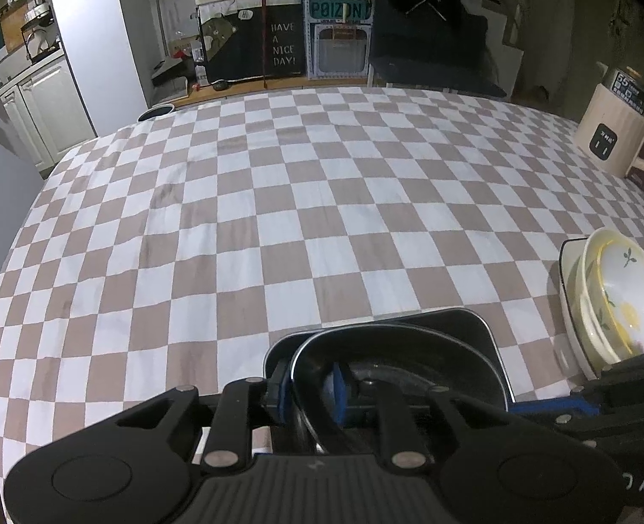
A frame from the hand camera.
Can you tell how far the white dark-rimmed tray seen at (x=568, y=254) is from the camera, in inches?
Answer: 8.4 inches
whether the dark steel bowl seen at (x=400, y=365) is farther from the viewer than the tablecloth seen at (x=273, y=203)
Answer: no
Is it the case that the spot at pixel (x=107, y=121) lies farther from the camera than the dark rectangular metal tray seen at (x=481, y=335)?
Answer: yes
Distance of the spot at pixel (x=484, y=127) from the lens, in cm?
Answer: 39.9 centimetres
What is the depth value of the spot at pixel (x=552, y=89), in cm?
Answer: 189.3 centimetres
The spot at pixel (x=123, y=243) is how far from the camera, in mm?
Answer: 252 millimetres
